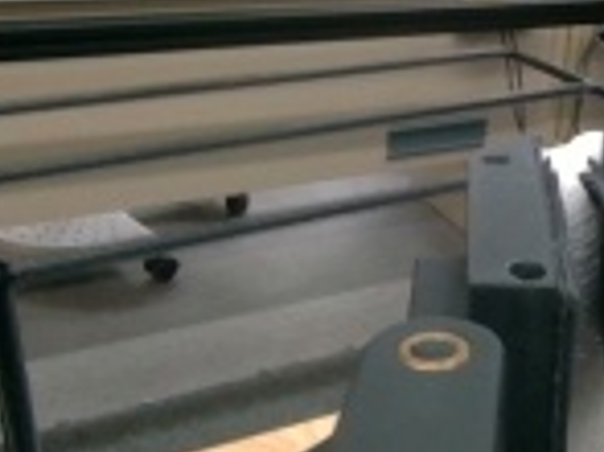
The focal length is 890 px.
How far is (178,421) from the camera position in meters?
1.520

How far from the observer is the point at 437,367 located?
0.218 feet

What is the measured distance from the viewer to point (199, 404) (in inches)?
61.19

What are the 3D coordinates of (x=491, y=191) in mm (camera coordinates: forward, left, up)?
(91, -20, 4)

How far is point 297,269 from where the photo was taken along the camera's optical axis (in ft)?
6.436

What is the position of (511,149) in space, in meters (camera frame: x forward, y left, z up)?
(0.098, -0.024, 0.009)

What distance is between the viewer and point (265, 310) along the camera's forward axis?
1814mm

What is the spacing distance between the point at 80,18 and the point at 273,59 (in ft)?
1.603

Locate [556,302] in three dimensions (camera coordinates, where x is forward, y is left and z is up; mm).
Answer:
(75, -22, -7)

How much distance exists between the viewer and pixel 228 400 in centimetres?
155.9

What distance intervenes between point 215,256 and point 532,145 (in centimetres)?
192.4

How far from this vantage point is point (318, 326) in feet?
5.773

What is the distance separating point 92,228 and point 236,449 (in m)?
1.333

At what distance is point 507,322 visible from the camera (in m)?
0.076

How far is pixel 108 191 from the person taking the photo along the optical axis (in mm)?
1477
